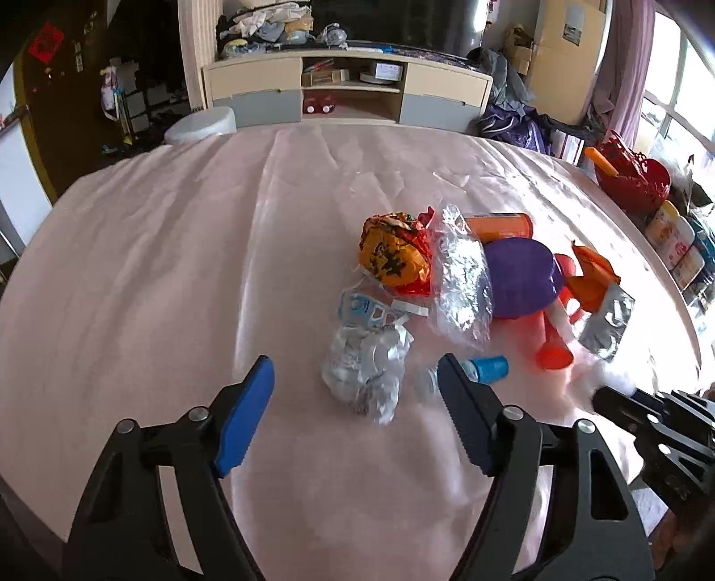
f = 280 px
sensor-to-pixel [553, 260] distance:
15.2 cm
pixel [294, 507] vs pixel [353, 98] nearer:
pixel [294, 507]
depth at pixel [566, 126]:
112.6 cm
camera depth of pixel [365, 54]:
97.5 cm
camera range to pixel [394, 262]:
14.0 cm
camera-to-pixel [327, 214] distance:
22.6 cm
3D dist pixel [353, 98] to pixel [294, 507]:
175.3 cm
